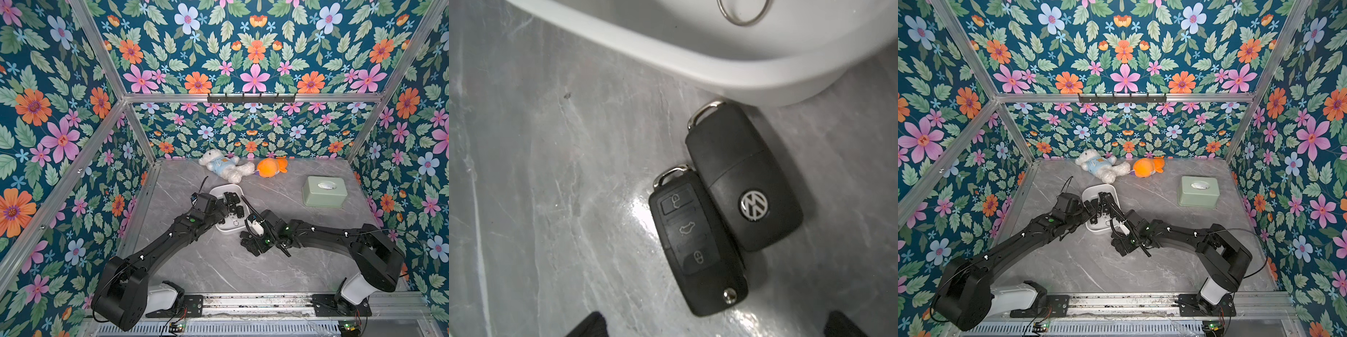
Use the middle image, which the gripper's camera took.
Prompt: Right or left: which way to slide the gripper toward the round logo at [754, 206]?
Response: right

Prompt: How far does the round logo at [754, 206] lie from the point of view of this shot?
Response: 10.7 cm

Prompt: In the camera on the hand, the round logo at [754, 206] is how much up or down from the gripper center line?
Response: up: 3.3 cm

